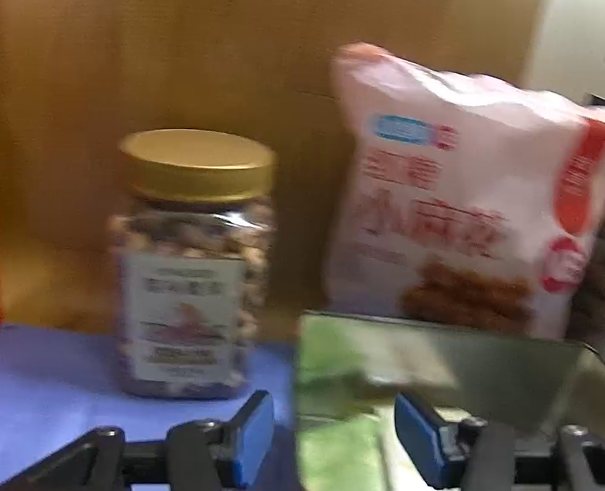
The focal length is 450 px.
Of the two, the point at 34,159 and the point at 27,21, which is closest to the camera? For the point at 34,159 versus the point at 27,21, closer to the camera is the point at 27,21.
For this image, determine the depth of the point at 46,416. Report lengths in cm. The point at 46,416 has a depth from the camera of 22.7 centimeters.
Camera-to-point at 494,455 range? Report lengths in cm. Measured from the camera, the point at 494,455 is 7.7 centimeters away.
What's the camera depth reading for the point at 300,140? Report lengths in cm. From the lens, the point at 300,140 is about 31.0 centimeters away.
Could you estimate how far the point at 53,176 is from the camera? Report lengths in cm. Seen from the camera, the point at 53,176 lies at a depth of 29.2 centimeters.
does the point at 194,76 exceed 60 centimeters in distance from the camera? No
